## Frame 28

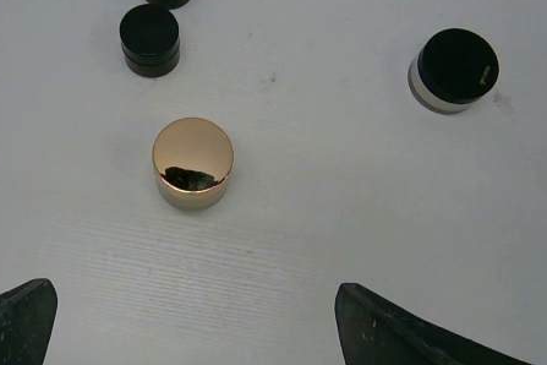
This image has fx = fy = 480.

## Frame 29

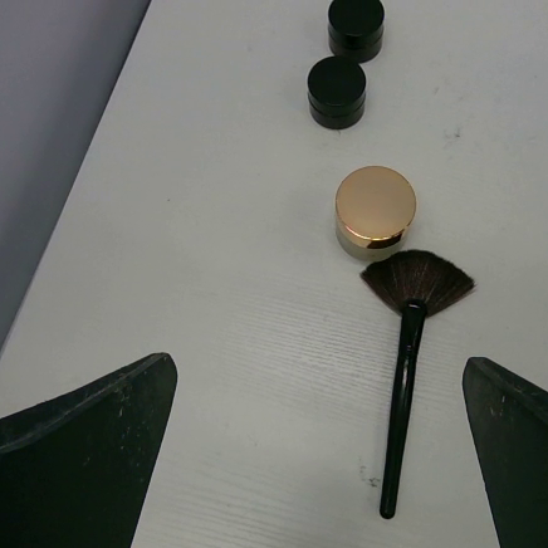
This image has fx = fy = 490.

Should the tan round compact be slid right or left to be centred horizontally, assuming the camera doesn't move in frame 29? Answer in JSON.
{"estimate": "left"}
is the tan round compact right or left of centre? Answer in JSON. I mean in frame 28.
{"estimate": "left"}
